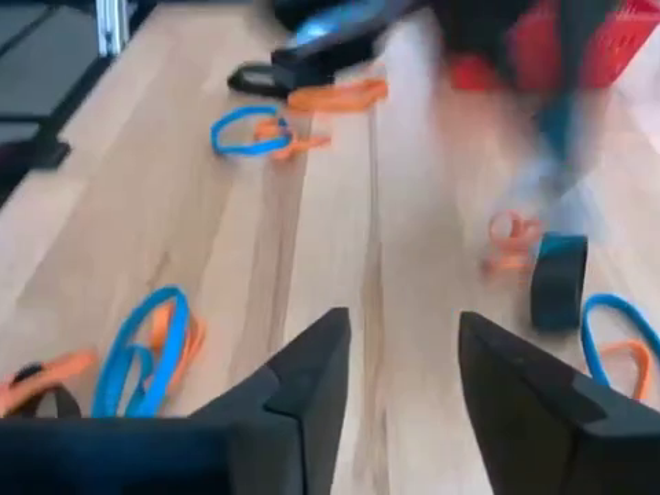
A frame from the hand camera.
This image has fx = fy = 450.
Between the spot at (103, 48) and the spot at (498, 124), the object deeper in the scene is the spot at (103, 48).
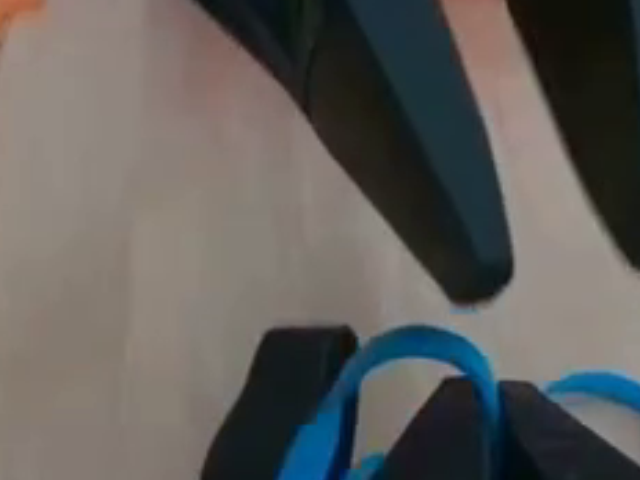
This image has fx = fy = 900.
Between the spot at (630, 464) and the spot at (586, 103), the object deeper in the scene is the spot at (586, 103).
